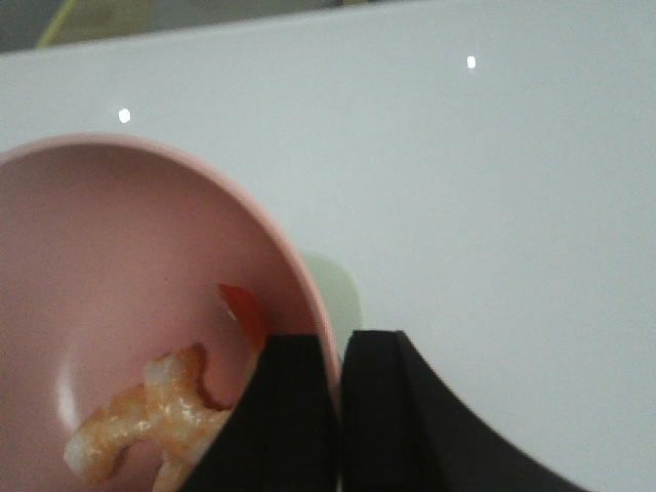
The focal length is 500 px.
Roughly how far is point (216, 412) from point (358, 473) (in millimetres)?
85

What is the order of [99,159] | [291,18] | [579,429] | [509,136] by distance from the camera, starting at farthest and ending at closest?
[291,18] → [509,136] → [579,429] → [99,159]

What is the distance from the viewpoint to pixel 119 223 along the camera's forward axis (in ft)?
0.51

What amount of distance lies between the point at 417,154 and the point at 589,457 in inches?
9.75

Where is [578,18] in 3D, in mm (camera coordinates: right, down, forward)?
(236, -201, 475)

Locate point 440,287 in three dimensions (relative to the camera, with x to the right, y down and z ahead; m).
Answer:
(0.079, 0.037, 0.346)

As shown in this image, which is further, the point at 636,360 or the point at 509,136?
the point at 509,136

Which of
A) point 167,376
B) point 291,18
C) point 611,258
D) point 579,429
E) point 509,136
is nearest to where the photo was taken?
point 167,376

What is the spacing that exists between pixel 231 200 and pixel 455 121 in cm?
33.4

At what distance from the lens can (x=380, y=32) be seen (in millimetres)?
524

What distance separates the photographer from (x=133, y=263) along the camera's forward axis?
160mm

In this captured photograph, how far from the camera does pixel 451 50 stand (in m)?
0.49

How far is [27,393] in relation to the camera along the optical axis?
6.22 inches

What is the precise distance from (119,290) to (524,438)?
23.3 cm

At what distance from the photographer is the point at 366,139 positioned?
443 mm

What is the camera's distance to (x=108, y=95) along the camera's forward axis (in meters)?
0.56

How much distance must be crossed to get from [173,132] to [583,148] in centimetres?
36.9

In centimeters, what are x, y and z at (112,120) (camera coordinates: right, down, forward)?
(-22.5, -12.0, 53.7)

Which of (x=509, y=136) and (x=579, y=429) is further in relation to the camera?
(x=509, y=136)

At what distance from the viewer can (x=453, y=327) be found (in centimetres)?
32.7

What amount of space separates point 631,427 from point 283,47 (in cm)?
45.9

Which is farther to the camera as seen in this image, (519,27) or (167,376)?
(519,27)

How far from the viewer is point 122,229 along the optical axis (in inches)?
6.11
